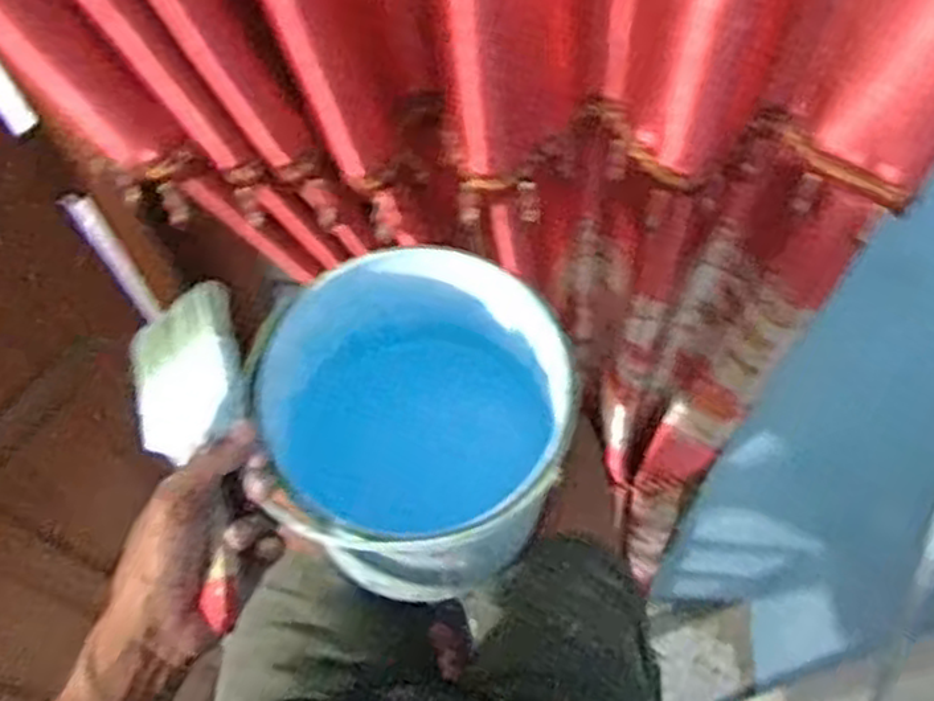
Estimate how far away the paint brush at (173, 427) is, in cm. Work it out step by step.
Edges: (177, 297), (224, 633)
Real span parallel to the image plane ≈ 18.3 cm
Span in the image = √((224 - 177)² + (633 - 297)²) = 339 px
Focal length ≈ 940 px
Distance = focal length × real span / span in the image = 940 × 18.3 / 339 = 50.7 cm
